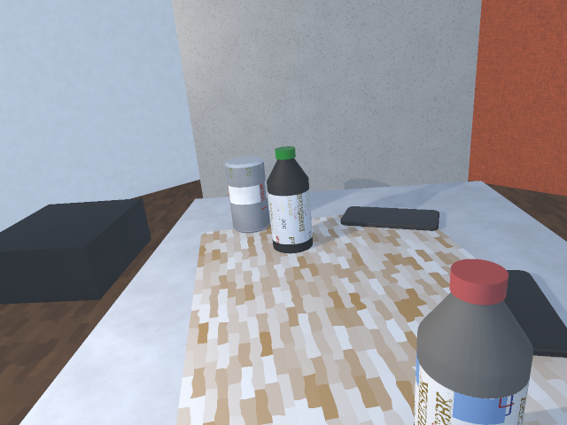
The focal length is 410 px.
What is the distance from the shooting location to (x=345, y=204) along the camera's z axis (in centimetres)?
80.8

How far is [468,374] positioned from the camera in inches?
8.87

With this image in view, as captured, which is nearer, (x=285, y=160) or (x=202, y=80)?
(x=285, y=160)

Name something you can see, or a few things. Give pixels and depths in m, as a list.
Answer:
- phone (392,218): 0.698 m
- can (247,194): 0.681 m
- bottle (289,204): 0.595 m

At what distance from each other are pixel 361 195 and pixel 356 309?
1.350 ft

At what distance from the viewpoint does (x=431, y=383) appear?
0.25 meters

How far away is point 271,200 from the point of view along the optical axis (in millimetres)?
607

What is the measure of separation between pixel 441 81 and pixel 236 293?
2.233 ft

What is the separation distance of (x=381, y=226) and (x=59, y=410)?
0.50 m

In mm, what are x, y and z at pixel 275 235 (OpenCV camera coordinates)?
(-11, 34, 624)

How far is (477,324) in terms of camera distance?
0.23m

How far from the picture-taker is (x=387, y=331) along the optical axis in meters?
0.43

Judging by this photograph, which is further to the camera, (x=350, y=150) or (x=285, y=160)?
(x=350, y=150)

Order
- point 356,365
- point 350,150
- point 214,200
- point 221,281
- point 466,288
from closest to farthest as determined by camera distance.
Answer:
point 466,288 < point 356,365 < point 221,281 < point 214,200 < point 350,150

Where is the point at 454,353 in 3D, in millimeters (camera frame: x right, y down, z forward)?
(96, 79, 231)

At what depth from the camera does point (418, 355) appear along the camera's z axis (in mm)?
258

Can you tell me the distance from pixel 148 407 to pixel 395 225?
45.9 cm

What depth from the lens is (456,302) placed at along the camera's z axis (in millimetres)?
238
